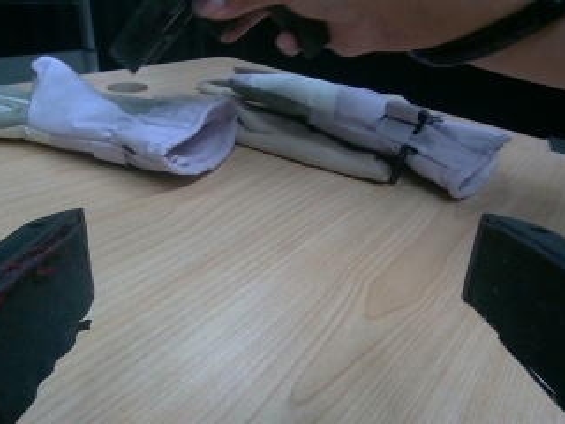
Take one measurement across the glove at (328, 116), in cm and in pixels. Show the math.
Actual span ≈ 23.4 cm
Endpoints: (227, 84), (491, 169)
Span in pixels = sqrt((491 - 227)^2 + (169 - 84)^2) = 277 px
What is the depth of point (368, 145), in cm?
30.6
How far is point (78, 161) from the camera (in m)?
0.29
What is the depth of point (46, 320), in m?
0.07
